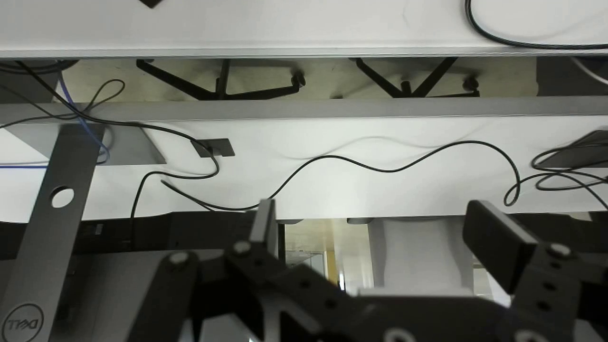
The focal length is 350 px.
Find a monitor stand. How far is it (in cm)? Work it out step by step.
Pixel: (52, 237)
Opposite edges: (25, 227), (75, 240)
Span in pixels = √((75 − 25)² + (240 − 227)²) = 52 px
Real span ≈ 8.4 cm
Depth = focal length × real span ÷ span in pixels = 350 × 8.4 ÷ 52 = 56.5 cm
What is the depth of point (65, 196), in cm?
59.3
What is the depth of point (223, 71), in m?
1.509
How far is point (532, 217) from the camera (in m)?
0.680
